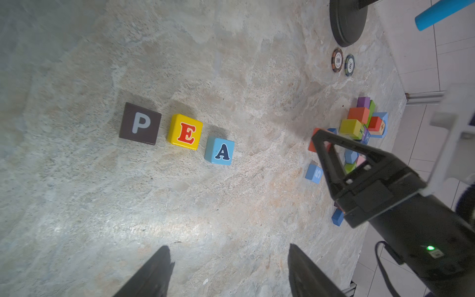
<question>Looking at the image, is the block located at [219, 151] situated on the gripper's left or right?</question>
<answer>Left.</answer>
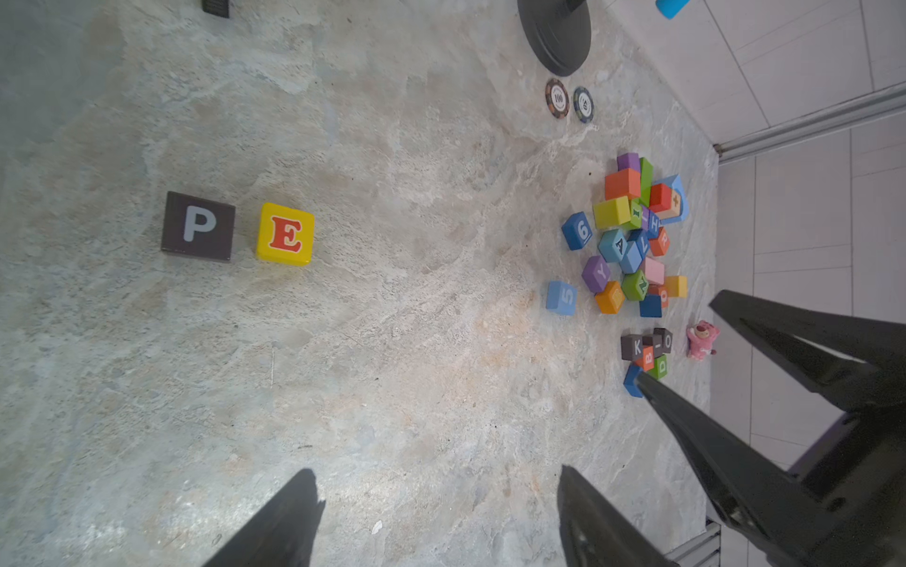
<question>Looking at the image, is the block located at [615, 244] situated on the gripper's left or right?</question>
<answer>Right.</answer>
